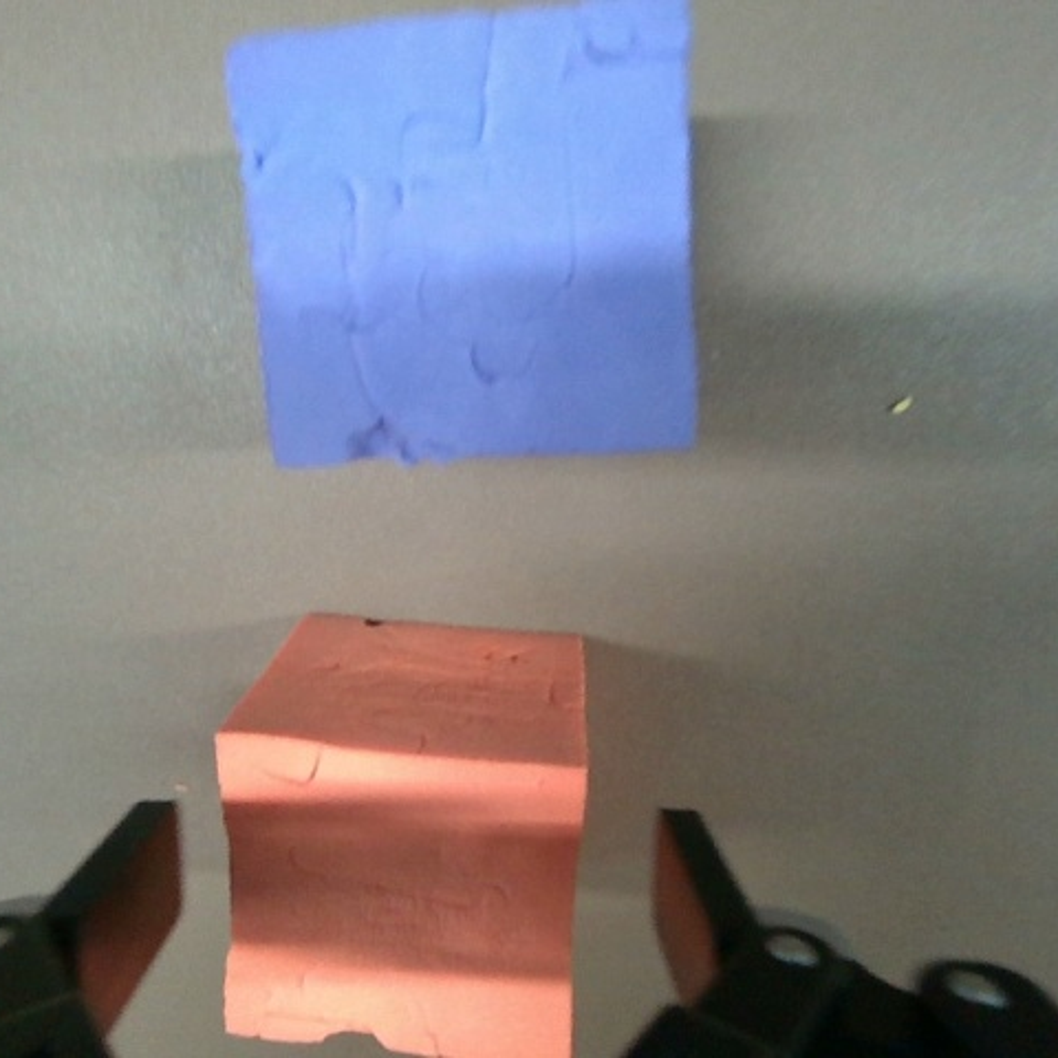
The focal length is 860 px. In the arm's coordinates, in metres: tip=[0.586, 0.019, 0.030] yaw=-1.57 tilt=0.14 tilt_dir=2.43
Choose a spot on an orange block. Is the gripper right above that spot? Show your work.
Orange block: at (402, 849)
Spot straight below the gripper: (418, 861)
Error right in the image ≈ 0.002 m
Error up in the image ≈ 0.017 m
Image right, in the arm's axes = (cos(yaw), sin(yaw)) = (cos(-1.57), sin(-1.57)) = (0.001, -1.000)
Image up, in the arm's axes = (-sin(yaw), cos(yaw)) = (1.000, 0.001)
Move = error right × image right + error up × image up = 0.002 × (0.001, -1.000) + 0.017 × (1.000, 0.001) = (0.017, -0.002) m
Target = tip + move = (0.586, 0.019) + (0.017, -0.002) = (0.603, 0.017) m
Length of the move = √(0.017² + (-0.002)²) = 0.017 m
Lined up (within 0.02 m)? 0.017 < 0.02, so yes
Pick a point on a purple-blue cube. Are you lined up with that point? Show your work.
Purple-blue cube: at (468, 232)
Spot straight below the gripper: (418, 861)
Error right in the image ≈ 0.015 m
Error up in the image ≈ 0.111 m
Image right, in the arm's axes = (cos(yaw), sin(yaw)) = (cos(-1.57), sin(-1.57)) = (0.001, -1.000)
Image up, in the arm's axes = (-sin(yaw), cos(yaw)) = (1.000, 0.001)
Move = error right × image right + error up × image up = 0.015 × (0.001, -1.000) + 0.111 × (1.000, 0.001) = (0.111, -0.015) m
Target = tip + move = (0.586, 0.019) + (0.111, -0.015) = (0.697, 0.004) m
Length of the move = √(0.111² + (-0.015)²) = 0.112 m
Lined up (within 0.02 m)? 0.112 ≥ 0.02, so no
